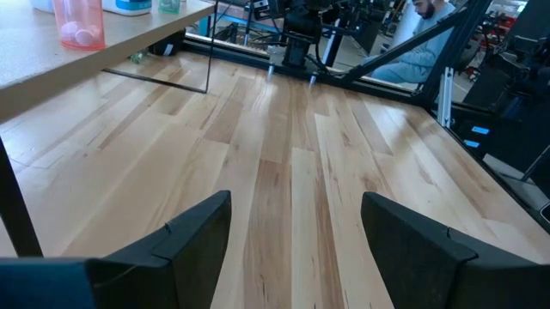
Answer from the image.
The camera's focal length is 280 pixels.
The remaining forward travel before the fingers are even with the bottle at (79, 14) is 7 centimetres.
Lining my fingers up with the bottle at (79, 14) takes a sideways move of 12 centimetres left.
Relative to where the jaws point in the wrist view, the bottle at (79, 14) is 8 centimetres up.
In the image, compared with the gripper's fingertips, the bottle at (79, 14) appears higher.
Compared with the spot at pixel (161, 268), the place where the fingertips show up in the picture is higher.
